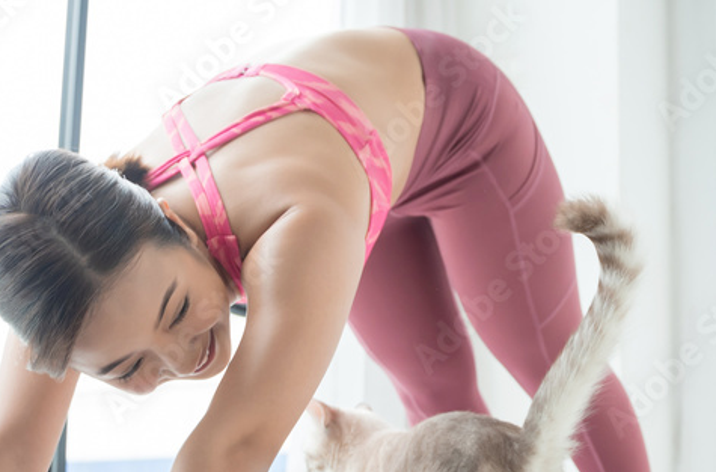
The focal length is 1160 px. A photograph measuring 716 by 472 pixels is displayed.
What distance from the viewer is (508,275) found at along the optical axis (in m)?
1.78

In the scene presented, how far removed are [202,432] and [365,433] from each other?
0.65 m

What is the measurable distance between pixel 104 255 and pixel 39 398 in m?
0.30

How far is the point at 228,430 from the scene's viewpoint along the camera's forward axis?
3.43ft

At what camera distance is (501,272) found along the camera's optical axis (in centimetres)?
178

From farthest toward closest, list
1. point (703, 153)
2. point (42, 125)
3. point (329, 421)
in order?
point (703, 153)
point (42, 125)
point (329, 421)

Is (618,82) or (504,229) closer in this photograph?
(504,229)

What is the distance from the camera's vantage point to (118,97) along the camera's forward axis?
9.89 ft

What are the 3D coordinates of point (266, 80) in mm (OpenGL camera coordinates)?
(-115, 192, -1455)

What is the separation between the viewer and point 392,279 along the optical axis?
193 centimetres

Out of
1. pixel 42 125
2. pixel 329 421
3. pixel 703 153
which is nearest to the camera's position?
pixel 329 421

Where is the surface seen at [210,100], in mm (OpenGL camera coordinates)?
(-185, 169, -1464)

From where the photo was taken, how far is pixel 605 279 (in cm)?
143

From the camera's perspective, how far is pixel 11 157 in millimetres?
2720

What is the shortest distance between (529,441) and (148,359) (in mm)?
503

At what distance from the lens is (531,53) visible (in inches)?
132

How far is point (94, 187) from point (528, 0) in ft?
8.09

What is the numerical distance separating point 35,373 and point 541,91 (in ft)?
7.37

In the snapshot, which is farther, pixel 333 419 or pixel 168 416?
pixel 168 416

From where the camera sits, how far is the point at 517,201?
1.80 meters

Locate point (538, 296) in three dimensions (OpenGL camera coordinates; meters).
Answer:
(0.28, -0.09, -1.79)

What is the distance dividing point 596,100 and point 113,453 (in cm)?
161
